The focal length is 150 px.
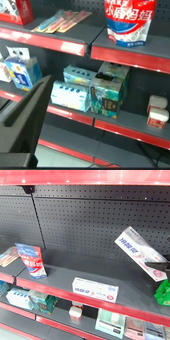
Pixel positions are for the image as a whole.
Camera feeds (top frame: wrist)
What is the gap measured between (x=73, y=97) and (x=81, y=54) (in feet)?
1.031

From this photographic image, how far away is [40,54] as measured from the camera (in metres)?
1.022

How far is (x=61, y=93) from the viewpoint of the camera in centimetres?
81.5

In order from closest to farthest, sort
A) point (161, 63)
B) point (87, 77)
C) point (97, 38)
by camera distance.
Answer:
point (161, 63) < point (97, 38) < point (87, 77)

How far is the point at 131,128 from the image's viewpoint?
70.5cm

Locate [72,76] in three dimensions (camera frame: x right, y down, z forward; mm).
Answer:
(-66, -43, 834)

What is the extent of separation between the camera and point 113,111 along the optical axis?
723mm

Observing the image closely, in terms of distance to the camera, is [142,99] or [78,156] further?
[78,156]

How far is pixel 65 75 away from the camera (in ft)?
2.788

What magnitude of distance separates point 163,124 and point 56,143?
0.788 metres

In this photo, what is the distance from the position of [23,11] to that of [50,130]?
87.3cm

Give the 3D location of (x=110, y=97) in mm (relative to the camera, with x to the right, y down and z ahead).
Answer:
(113, 54, 666)

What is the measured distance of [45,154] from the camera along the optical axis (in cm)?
120.6

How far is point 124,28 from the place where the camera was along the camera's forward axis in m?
0.441

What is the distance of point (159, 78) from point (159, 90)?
75 millimetres

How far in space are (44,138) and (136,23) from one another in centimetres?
107.4

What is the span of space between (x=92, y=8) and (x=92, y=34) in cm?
26.0

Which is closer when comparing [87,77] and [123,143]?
[87,77]

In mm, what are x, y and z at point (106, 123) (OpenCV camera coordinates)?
(108, 194, 750)

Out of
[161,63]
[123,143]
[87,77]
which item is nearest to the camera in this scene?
[161,63]

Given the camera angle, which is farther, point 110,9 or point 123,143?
point 123,143

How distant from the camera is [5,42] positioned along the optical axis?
1100 millimetres

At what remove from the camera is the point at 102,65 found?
757 mm
